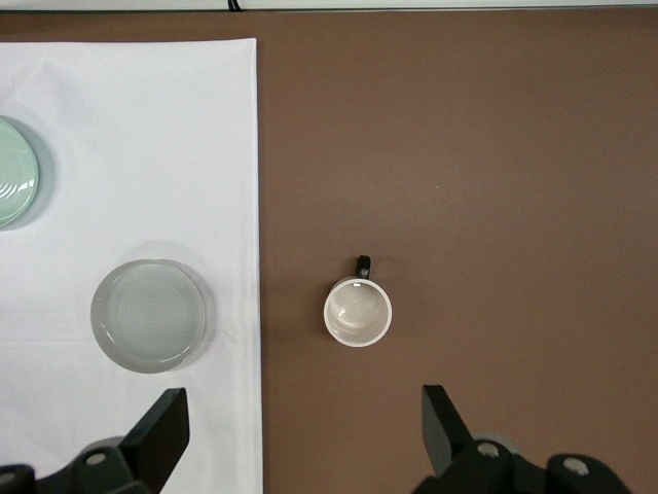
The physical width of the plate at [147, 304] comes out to 184 millimetres.
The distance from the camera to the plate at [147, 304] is 645 millimetres.
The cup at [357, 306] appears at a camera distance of 635 millimetres.
